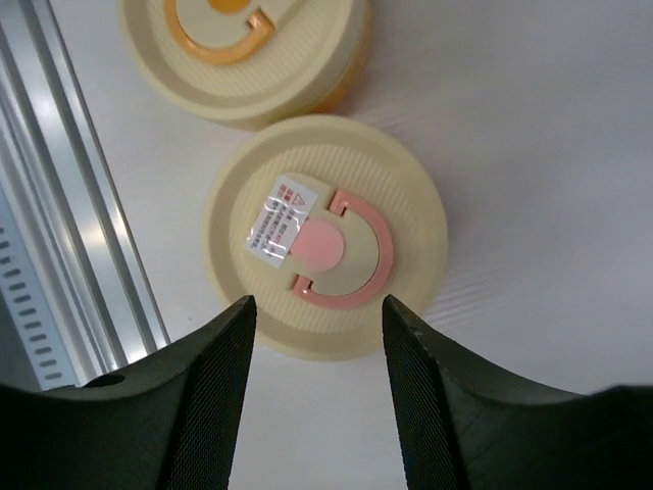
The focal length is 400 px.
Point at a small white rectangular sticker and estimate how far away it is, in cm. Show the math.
Location: (289, 204)
Endpoints: (259, 257), (299, 185)
Size in the image = √((299 - 259)² + (257 - 185)²) = 82 px
Physical size ≈ 3.9 cm
Depth = focal length × physical size / size in the image = 400 × 3.9 / 82 = 19.0 cm
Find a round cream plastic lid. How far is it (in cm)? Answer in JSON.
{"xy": [332, 150], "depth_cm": 17.9}
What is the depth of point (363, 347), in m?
0.190
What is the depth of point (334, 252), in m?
0.183
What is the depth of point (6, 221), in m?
0.299
